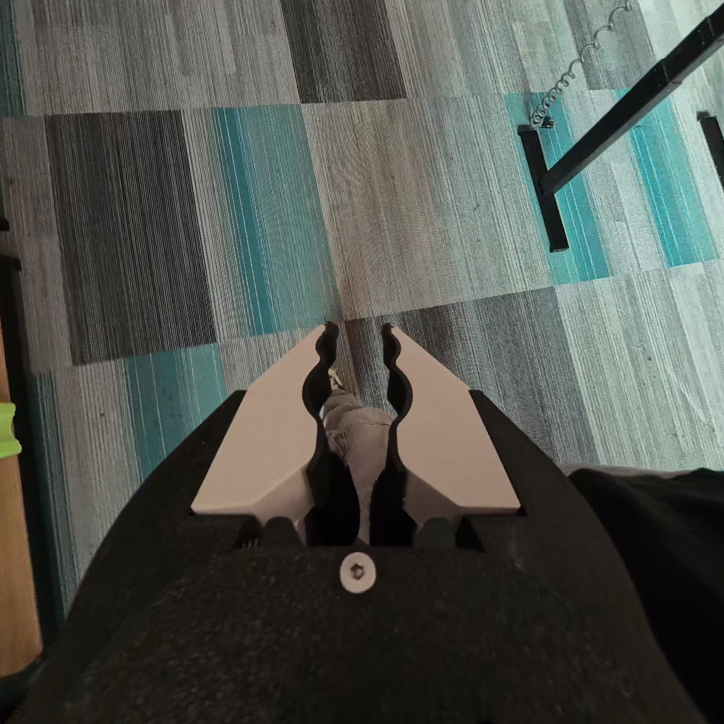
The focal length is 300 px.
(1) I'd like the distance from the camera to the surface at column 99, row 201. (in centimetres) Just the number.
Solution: 108.5
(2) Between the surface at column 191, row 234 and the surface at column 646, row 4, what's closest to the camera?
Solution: surface at column 191, row 234
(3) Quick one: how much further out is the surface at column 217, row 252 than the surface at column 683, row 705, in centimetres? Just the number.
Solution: 108.2
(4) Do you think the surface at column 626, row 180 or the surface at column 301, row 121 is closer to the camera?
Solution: surface at column 301, row 121
